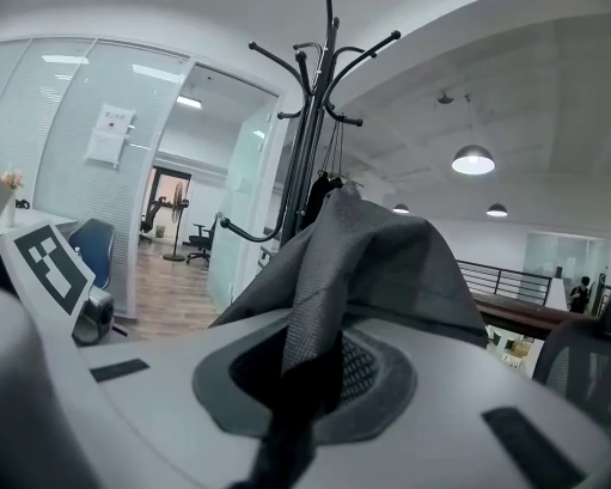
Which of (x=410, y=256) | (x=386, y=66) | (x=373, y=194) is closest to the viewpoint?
(x=410, y=256)

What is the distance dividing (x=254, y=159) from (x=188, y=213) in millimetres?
2775

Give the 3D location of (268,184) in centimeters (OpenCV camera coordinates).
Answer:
(-33.7, -53.3, 154.3)

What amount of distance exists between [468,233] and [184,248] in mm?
6659

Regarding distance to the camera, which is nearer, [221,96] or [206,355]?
[206,355]

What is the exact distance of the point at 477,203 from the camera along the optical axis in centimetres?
323.5

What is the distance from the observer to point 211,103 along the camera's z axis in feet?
8.772

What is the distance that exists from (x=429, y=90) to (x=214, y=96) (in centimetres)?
362.7

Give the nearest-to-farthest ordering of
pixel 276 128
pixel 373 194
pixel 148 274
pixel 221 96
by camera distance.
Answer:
1. pixel 276 128
2. pixel 148 274
3. pixel 221 96
4. pixel 373 194

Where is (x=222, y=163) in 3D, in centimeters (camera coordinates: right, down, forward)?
(-183.7, -175.0, 352.2)

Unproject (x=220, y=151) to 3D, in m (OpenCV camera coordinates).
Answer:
(-1.893, -2.007, 3.435)

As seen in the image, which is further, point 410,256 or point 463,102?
point 463,102

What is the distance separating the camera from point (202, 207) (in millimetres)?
3594

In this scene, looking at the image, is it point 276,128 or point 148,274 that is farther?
point 148,274

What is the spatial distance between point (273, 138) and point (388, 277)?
5.632 ft

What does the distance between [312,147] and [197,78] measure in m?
3.711

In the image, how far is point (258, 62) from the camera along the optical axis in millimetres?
1201

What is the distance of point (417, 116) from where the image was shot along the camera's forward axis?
2.187 metres

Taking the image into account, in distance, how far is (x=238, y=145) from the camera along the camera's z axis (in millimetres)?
2006

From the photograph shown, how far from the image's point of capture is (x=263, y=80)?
4.209ft

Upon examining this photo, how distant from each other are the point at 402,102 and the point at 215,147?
12.210 feet

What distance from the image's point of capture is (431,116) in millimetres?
2074

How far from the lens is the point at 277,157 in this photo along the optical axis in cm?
153.4
